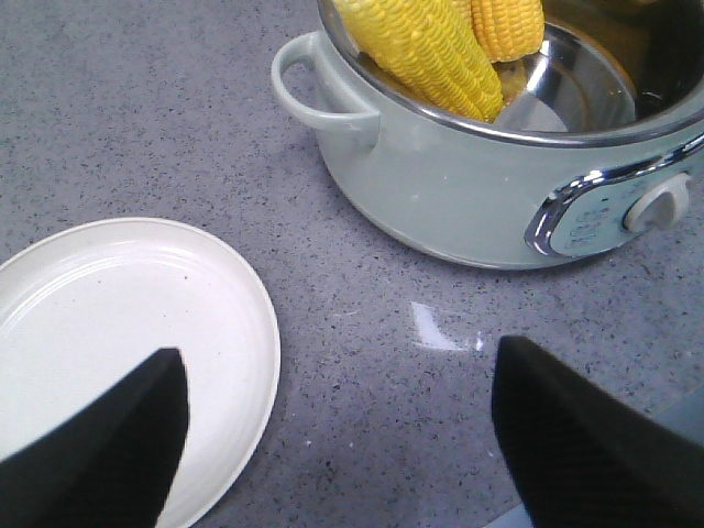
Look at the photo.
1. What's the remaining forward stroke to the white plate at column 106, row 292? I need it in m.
about 0.206 m
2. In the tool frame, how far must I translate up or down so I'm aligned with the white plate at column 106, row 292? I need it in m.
down: 0.082 m
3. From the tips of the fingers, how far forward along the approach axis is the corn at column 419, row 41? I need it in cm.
about 17.1 cm
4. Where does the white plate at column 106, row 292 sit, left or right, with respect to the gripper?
left
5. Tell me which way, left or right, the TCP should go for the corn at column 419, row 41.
right
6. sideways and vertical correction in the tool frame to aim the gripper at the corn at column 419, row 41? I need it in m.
right: 0.039 m, up: 0.065 m
